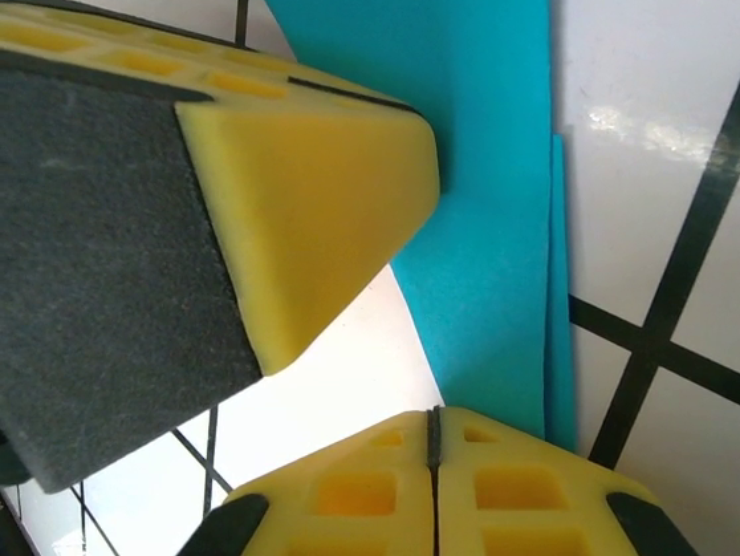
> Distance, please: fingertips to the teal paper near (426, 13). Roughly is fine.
The fingertips are 7 cm from the teal paper near (426, 13).
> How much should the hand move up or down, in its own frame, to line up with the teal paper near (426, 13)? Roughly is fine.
The up/down offset of the teal paper near (426, 13) from the tool axis, in the gripper's own frame, is 7 cm up.
